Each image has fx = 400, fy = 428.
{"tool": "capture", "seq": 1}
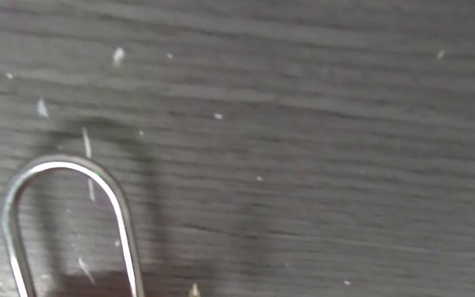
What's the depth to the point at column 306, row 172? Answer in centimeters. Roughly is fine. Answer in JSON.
{"estimate_cm": 11}

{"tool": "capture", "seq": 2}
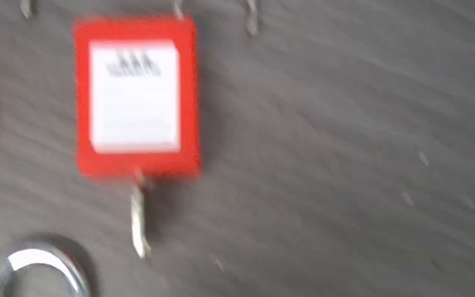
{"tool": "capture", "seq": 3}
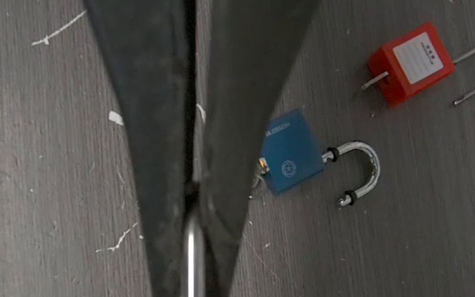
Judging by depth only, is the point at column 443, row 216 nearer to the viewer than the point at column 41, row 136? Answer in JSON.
{"estimate": false}

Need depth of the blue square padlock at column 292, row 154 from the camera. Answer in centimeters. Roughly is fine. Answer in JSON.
{"estimate_cm": 28}

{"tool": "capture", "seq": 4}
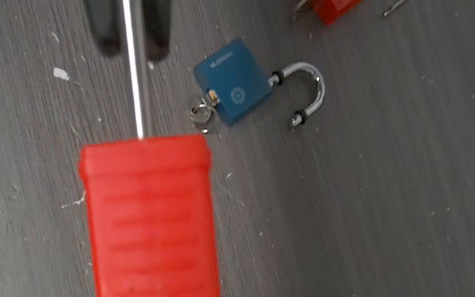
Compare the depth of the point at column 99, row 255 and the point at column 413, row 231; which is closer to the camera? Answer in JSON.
{"estimate": "point at column 99, row 255"}

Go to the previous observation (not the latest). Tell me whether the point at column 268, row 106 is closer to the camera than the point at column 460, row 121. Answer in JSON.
{"estimate": true}

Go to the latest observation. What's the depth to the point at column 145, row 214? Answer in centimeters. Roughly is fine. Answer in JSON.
{"estimate_cm": 6}

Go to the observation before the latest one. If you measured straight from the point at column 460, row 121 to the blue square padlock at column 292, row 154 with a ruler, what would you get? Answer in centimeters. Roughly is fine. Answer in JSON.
{"estimate_cm": 14}

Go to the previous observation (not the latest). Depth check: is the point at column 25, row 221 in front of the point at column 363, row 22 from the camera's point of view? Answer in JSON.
{"estimate": true}

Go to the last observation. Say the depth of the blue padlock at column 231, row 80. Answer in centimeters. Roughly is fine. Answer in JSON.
{"estimate_cm": 29}

